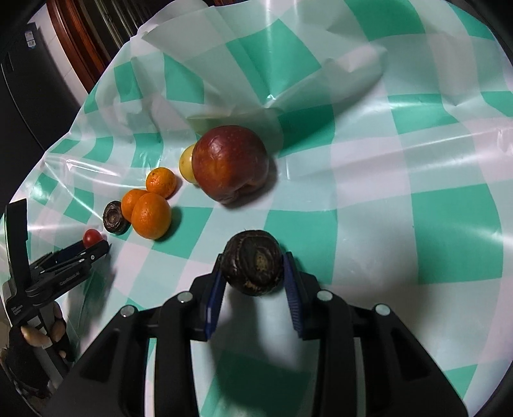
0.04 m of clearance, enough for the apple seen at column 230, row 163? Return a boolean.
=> False
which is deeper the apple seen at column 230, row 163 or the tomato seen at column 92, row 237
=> The tomato, it's more distant.
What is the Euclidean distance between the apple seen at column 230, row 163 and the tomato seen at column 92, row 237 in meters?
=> Close to 0.214 m.
